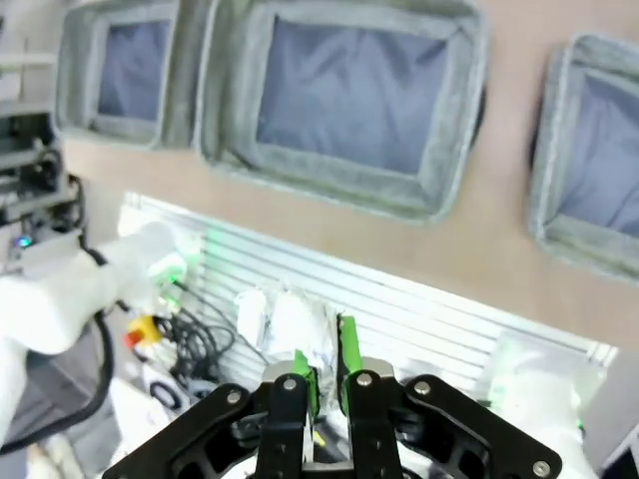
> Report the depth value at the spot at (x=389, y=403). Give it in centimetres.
9.4 centimetres
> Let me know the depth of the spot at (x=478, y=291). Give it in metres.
0.404 metres
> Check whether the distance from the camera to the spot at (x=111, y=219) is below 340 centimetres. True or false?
True
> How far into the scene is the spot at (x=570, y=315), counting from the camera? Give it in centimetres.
36.8 centimetres
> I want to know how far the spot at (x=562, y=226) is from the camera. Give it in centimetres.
33.4 centimetres
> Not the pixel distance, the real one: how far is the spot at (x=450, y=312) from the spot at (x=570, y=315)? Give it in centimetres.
22.7 centimetres
